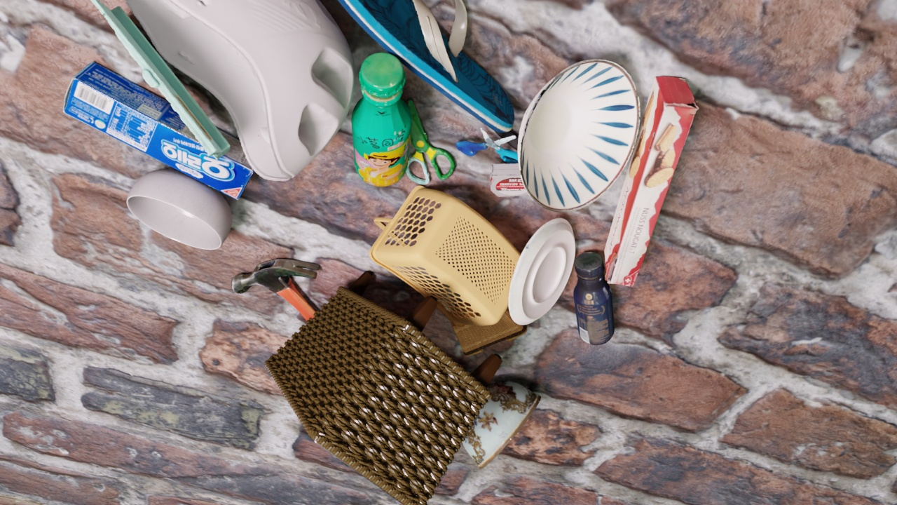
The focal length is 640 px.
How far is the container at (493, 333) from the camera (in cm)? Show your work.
Edge pixels: (462, 351), (526, 326)
Real span: about 10.7 cm
Span in the image = sqrt((526 - 462)^2 + (351 - 326)^2) = 69 px
Depth = focal length * real span / span in the image = 640 * 10.7 / 69 = 99.2 cm
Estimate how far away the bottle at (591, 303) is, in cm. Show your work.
Edge pixels: (586, 251), (598, 344)
Real span: about 14.0 cm
Span in the image = sqrt((598 - 586)^2 + (344 - 251)^2) = 94 px
Depth = focal length * real span / span in the image = 640 * 14.0 / 94 = 95.3 cm
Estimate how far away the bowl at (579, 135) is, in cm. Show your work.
Edge pixels: (579, 61), (578, 208)
Real span: about 17.1 cm
Span in the image = sqrt((579 - 578)^2 + (208 - 61)^2) = 147 px
Depth = focal length * real span / span in the image = 640 * 17.1 / 147 = 74.4 cm
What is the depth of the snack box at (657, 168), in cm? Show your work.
Edge pixels: (683, 78), (610, 284)
Real span: about 27.6 cm
Span in the image = sqrt((683 - 610)^2 + (284 - 78)^2) = 219 px
Depth = focal length * real span / span in the image = 640 * 27.6 / 219 = 80.7 cm
